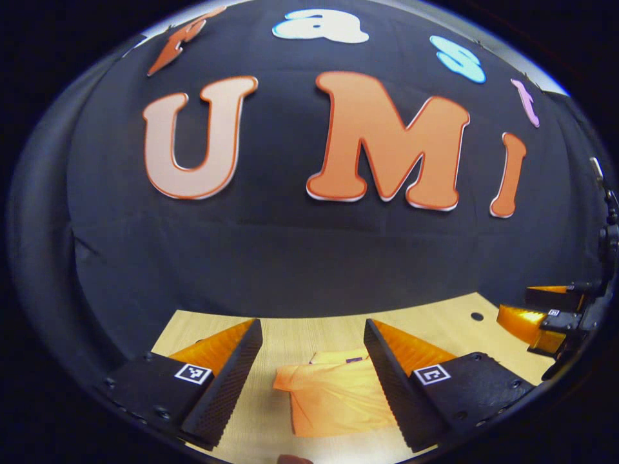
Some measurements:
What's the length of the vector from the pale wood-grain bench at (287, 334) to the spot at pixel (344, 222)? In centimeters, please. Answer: 37.2 cm
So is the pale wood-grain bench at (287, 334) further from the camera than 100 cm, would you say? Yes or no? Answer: no
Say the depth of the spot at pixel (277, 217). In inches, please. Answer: 16.7 in
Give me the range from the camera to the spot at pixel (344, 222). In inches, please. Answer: 17.3 in
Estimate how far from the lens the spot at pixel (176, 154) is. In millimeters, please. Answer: 352 mm
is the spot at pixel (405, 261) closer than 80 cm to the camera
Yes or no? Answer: yes
